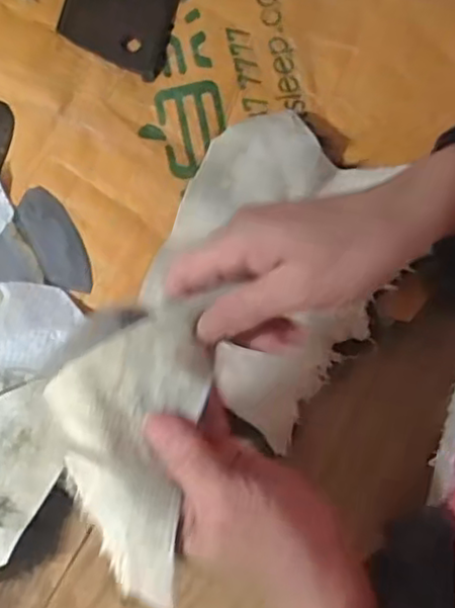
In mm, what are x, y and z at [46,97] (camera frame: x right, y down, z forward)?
(-145, -164, 524)

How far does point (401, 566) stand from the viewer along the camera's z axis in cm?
37.6

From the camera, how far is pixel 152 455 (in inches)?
13.25

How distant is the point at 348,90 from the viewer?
541mm

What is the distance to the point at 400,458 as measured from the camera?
52.9cm

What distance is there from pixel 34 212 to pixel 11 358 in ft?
0.362

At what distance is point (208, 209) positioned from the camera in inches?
19.41

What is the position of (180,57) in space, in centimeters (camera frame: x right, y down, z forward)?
(-4.0, -20.3, 54.8)

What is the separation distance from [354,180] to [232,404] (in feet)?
0.614

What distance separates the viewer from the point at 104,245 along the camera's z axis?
491mm

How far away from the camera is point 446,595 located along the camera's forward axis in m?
0.374

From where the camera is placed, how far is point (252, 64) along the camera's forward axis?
0.546 metres

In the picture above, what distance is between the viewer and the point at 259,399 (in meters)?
0.476

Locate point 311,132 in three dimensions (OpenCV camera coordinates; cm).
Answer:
(6.2, -13.0, 51.2)

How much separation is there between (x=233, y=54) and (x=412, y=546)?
38.4 centimetres

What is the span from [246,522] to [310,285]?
11.4cm

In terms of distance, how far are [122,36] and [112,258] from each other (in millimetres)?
197

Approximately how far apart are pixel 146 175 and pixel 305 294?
0.214m
